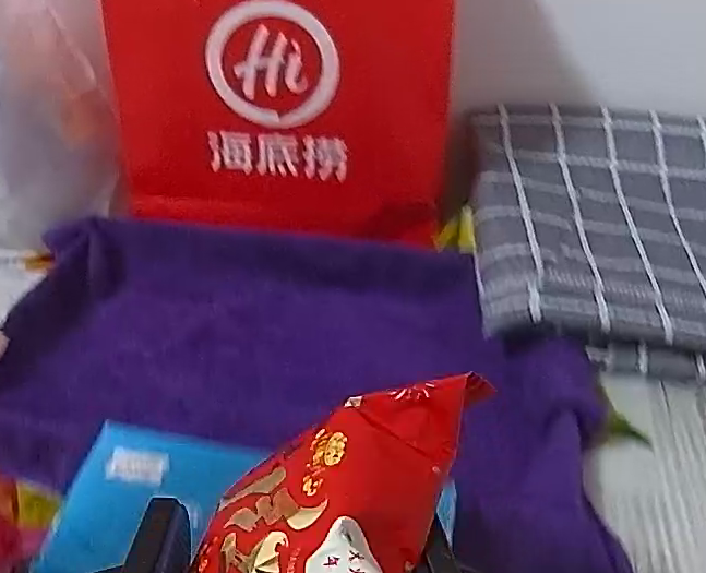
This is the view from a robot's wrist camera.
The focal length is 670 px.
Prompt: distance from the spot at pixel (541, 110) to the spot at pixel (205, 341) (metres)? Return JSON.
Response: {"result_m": 0.321}

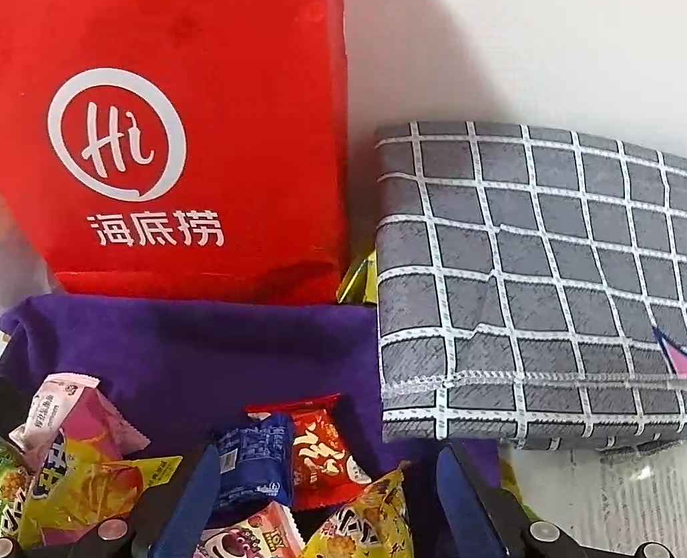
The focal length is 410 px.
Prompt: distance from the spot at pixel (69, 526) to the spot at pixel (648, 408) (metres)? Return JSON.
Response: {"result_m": 0.317}

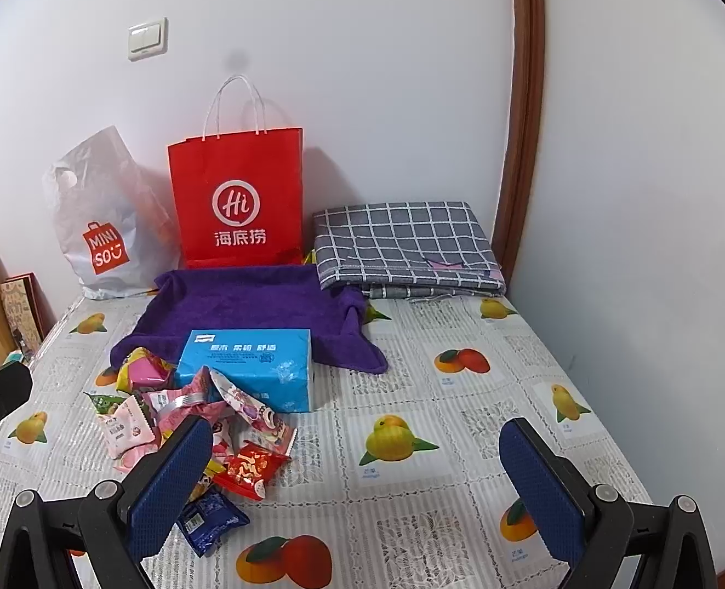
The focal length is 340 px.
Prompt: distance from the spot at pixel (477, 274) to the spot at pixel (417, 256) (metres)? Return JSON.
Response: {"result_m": 0.117}

